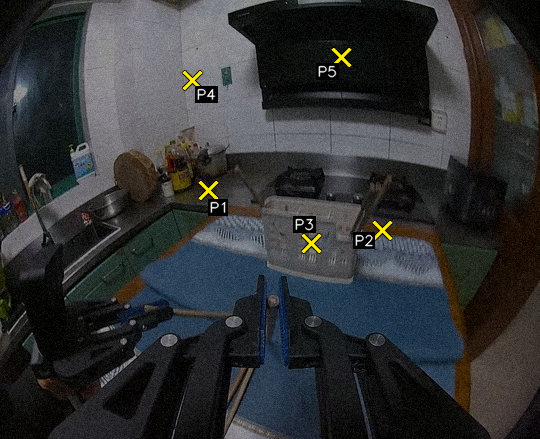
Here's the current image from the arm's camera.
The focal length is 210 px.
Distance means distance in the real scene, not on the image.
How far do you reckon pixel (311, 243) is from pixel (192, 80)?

1413 mm

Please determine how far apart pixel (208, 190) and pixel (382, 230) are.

838 mm

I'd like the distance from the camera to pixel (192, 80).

1090 mm

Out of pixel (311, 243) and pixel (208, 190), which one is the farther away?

pixel (208, 190)

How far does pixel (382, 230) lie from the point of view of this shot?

550 mm

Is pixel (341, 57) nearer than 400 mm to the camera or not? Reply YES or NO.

NO

